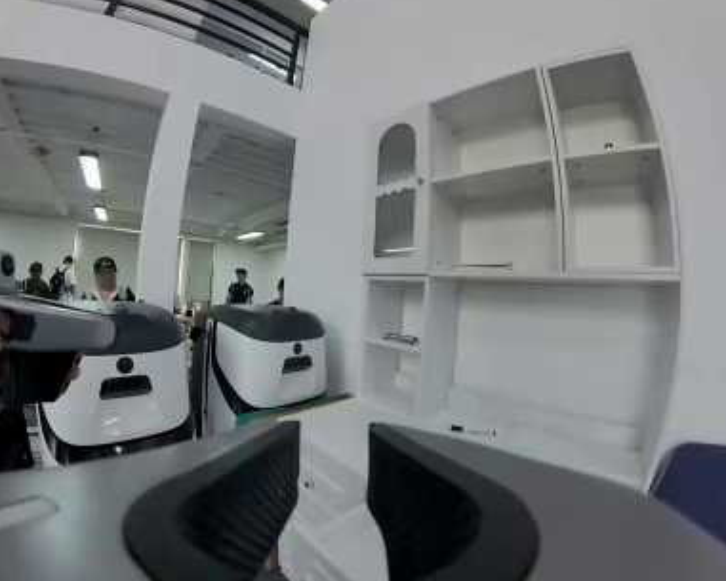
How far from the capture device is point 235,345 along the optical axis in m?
1.156

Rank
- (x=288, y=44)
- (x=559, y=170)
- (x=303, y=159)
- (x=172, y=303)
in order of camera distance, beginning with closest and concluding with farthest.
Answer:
(x=559, y=170), (x=172, y=303), (x=303, y=159), (x=288, y=44)

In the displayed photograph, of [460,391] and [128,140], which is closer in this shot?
[460,391]

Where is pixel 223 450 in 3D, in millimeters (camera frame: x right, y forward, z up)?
(-40, 72, -47)

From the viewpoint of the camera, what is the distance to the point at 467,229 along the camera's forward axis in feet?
3.628

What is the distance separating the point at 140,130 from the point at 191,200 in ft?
7.411

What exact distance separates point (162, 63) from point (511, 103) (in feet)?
6.606

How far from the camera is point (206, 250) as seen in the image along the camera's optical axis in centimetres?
524.0

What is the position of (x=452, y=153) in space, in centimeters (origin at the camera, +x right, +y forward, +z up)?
(36.6, 107.3, 54.7)

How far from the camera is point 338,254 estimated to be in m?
1.638

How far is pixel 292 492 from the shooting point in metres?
0.095

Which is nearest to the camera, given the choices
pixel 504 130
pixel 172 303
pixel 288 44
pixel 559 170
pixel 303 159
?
pixel 559 170

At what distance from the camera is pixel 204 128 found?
212.2cm

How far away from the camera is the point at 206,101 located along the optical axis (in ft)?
5.050

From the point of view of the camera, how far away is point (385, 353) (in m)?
1.233

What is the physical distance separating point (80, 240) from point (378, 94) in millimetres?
6030

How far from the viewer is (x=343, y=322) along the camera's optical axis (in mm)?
1568

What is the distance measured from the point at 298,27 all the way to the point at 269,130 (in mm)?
1321

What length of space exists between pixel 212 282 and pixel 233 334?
4788 millimetres

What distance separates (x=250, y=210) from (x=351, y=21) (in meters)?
3.725

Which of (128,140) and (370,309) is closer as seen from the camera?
(370,309)

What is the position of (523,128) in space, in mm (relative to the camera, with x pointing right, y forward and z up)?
(616, 941, 607)

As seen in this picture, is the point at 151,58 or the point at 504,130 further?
the point at 151,58
